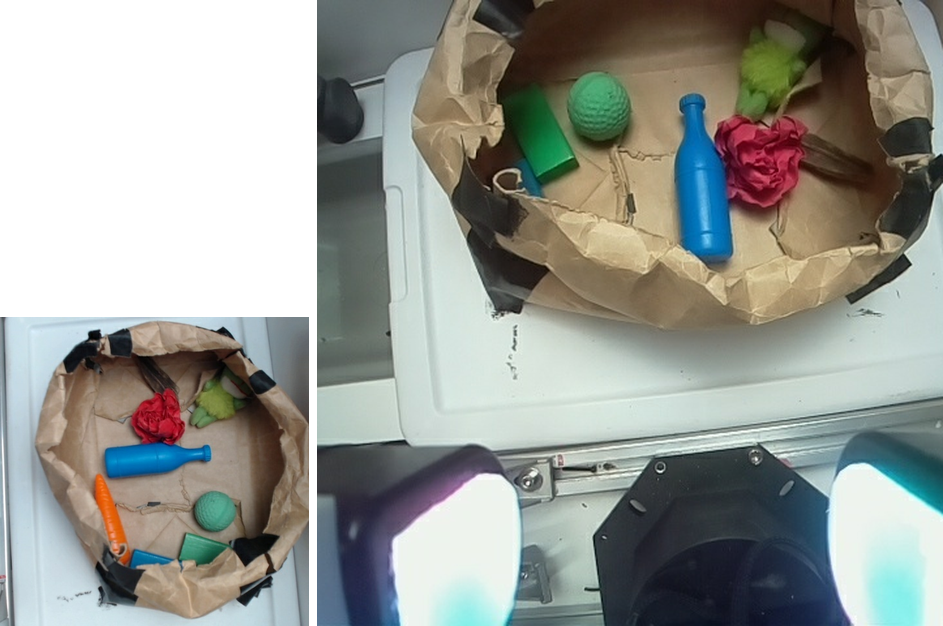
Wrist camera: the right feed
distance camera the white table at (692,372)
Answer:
around 282mm
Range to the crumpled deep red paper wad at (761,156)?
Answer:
around 257mm
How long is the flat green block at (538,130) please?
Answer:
around 67mm
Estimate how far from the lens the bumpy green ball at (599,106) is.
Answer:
around 268mm
